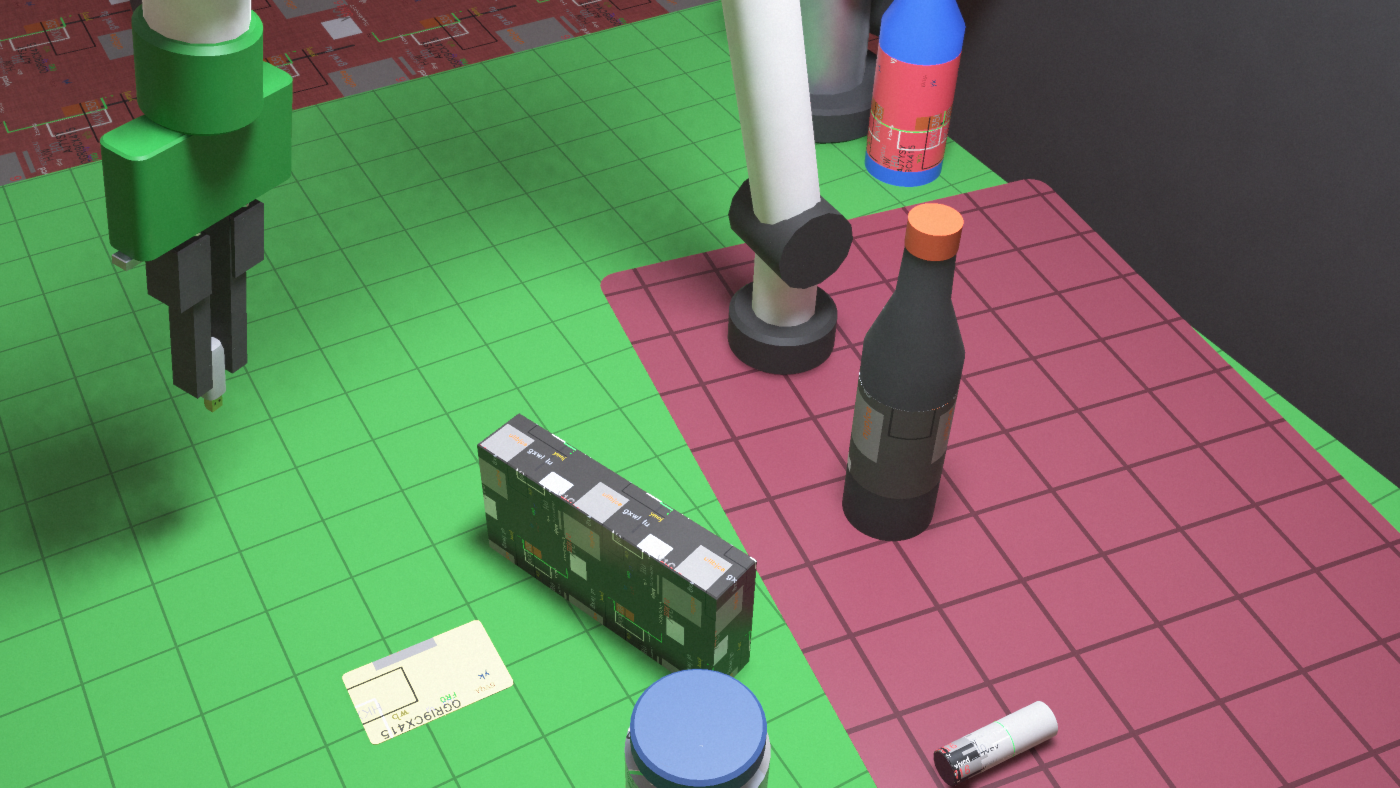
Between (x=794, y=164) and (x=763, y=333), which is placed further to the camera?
(x=763, y=333)

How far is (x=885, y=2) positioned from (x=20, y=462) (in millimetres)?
767

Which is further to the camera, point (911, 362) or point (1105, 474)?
point (1105, 474)

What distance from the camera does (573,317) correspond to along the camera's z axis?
104.6 cm

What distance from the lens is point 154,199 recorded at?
0.646m

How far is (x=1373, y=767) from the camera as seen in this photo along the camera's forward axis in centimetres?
77.4

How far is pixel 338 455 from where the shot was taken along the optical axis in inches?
36.82

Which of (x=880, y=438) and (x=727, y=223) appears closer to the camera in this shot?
(x=880, y=438)

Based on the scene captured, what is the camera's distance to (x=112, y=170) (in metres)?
0.635

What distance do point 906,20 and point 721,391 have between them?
1.124ft

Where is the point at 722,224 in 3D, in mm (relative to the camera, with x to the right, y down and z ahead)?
(18, -139, 1137)

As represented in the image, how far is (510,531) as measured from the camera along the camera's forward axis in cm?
84.8

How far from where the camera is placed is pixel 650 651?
81.4cm

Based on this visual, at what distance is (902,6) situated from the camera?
109.3cm

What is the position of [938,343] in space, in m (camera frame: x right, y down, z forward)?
(0.135, -0.029, 0.787)

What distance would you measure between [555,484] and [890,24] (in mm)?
519

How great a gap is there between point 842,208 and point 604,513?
1.551 feet
